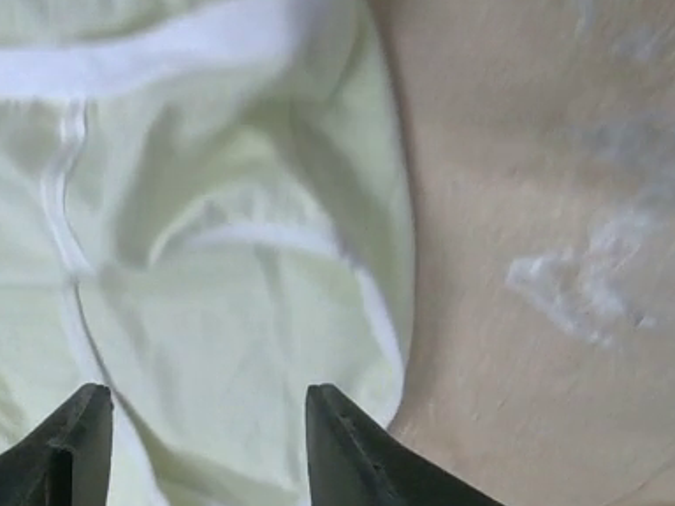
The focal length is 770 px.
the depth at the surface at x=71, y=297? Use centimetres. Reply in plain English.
Approximately 27 cm.
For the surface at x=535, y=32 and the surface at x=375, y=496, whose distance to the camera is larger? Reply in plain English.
I think the surface at x=535, y=32.
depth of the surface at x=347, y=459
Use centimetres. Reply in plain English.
Looks like 10 cm.
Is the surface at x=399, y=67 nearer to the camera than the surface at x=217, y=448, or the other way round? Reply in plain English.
The nearer one is the surface at x=399, y=67.
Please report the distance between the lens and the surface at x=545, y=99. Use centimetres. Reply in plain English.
19 cm, roughly.
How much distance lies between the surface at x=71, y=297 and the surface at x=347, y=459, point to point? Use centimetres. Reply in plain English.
roughly 19 cm
